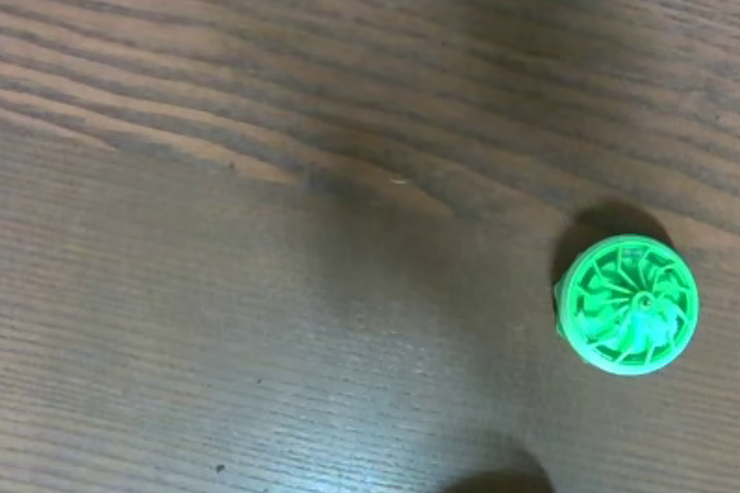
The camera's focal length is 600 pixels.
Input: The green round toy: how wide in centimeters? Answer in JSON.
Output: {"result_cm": 5.1}
